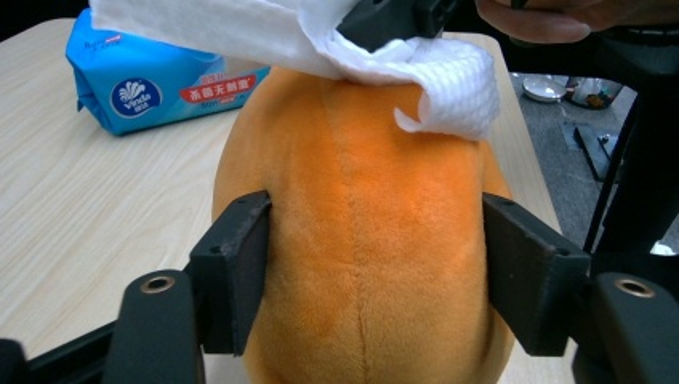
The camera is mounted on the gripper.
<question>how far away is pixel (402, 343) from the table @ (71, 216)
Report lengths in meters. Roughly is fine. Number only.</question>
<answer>0.24</answer>
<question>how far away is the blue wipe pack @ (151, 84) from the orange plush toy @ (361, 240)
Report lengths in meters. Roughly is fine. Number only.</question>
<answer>0.25</answer>
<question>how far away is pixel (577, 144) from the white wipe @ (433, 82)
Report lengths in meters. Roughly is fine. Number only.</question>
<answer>1.44</answer>
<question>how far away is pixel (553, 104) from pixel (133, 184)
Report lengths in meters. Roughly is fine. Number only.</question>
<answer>1.60</answer>
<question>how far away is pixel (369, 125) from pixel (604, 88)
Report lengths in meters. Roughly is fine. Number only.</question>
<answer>1.71</answer>
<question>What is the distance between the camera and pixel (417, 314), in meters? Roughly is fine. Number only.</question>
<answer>0.07</answer>
